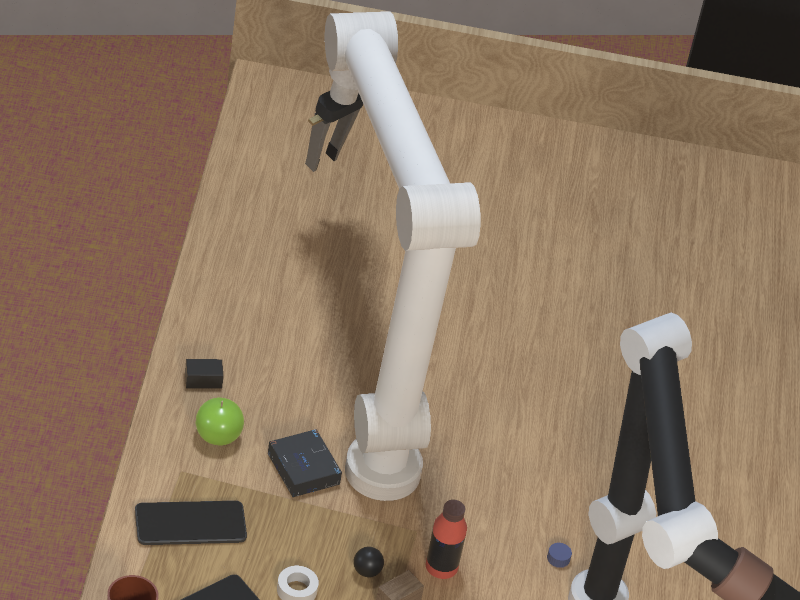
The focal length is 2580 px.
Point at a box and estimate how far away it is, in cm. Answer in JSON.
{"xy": [304, 463], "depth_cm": 370.4}
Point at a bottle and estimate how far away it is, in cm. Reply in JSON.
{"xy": [447, 541], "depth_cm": 356.5}
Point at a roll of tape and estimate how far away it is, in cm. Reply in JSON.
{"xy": [299, 576], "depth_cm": 357.4}
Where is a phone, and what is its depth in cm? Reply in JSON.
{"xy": [190, 522], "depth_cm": 362.2}
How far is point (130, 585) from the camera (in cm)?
345.9
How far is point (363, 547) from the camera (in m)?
3.596
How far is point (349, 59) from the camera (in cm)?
374.2
